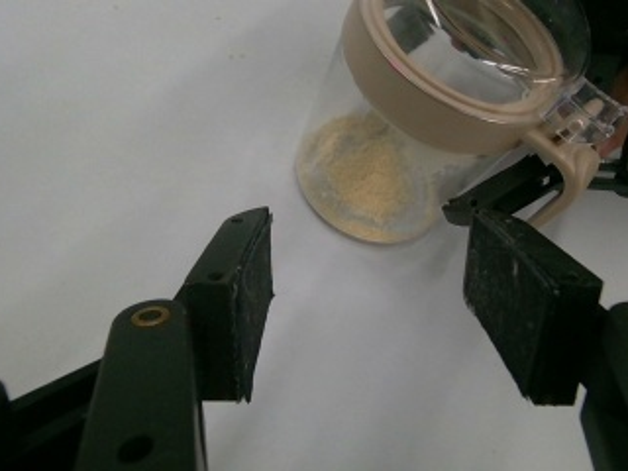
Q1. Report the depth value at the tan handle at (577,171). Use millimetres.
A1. approximately 139 millimetres

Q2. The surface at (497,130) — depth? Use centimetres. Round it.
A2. approximately 14 centimetres

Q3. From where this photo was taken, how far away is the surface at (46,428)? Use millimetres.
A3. approximately 65 millimetres

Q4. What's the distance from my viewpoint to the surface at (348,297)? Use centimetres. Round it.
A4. approximately 19 centimetres

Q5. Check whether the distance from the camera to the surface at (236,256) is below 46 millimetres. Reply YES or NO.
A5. NO

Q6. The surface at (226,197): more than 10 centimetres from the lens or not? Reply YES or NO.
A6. YES

